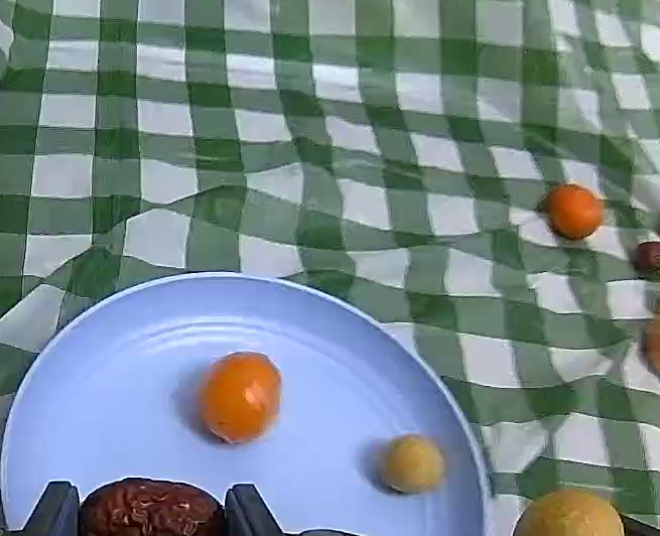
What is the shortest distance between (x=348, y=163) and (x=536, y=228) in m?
0.13

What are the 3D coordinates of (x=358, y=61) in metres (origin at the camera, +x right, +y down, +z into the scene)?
(0.024, -0.146, 0.524)

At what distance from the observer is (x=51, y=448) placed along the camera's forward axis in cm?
26.5

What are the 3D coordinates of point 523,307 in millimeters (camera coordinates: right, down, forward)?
(113, 21, 424)

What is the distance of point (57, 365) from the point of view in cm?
28.2

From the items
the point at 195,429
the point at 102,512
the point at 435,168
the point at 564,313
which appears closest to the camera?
the point at 102,512

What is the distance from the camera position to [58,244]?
0.35 m

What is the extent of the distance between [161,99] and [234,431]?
0.24 m

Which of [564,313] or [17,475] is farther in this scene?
[564,313]

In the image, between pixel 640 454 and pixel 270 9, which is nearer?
pixel 640 454

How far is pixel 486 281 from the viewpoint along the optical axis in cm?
42.8

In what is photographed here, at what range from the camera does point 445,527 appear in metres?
0.30

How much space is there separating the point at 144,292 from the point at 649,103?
1.553 feet

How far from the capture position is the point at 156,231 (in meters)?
0.37

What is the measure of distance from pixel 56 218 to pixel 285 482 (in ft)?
0.58

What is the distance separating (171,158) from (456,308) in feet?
0.59

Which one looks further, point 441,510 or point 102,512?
point 441,510

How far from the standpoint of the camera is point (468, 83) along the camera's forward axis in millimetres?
529

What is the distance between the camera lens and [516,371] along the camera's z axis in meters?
0.39

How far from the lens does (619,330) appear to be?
1.430 feet

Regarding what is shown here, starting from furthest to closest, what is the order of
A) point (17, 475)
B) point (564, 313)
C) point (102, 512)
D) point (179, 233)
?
point (564, 313), point (179, 233), point (17, 475), point (102, 512)

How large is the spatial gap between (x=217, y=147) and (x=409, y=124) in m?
0.14

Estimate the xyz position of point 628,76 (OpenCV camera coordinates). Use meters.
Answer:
(0.259, -0.161, 0.589)
